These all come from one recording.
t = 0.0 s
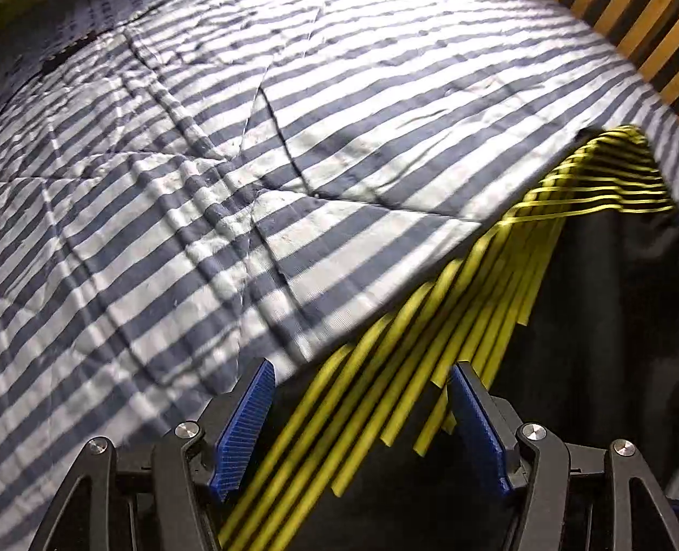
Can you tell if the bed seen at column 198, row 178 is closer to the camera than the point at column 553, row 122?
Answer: yes
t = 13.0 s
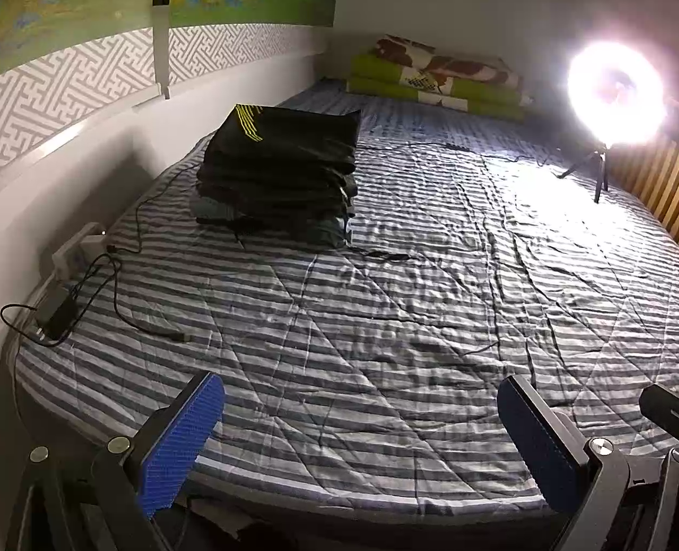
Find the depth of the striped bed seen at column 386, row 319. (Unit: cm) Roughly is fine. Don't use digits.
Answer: forty-two centimetres
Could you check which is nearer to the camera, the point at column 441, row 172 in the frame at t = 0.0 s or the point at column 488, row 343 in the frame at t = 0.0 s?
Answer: the point at column 488, row 343 in the frame at t = 0.0 s
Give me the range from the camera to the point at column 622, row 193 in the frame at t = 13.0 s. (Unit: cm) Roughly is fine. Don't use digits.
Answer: eighty-one centimetres
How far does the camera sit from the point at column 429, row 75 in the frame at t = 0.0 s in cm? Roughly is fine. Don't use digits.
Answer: nineteen centimetres
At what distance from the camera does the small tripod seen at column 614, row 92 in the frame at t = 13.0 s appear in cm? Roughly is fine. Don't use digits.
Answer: fifty-nine centimetres
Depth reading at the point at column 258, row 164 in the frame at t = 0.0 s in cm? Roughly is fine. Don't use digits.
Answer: sixteen centimetres
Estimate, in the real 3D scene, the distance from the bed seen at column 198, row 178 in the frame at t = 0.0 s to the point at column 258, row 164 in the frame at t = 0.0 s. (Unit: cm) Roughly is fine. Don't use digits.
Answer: three centimetres
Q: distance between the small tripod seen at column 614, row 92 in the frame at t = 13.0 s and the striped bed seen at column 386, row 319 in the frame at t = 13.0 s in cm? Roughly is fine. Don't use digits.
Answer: ninety-three centimetres
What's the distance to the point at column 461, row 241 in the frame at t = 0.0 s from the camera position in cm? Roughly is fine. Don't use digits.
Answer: fifteen centimetres
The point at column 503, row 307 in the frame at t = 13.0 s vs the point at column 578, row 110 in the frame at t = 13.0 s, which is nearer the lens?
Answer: the point at column 503, row 307 in the frame at t = 13.0 s
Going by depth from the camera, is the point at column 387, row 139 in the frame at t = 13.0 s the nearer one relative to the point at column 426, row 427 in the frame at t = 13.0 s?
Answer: no
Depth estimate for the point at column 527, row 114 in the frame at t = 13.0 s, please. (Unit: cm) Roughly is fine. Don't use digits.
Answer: one hundred thirty centimetres
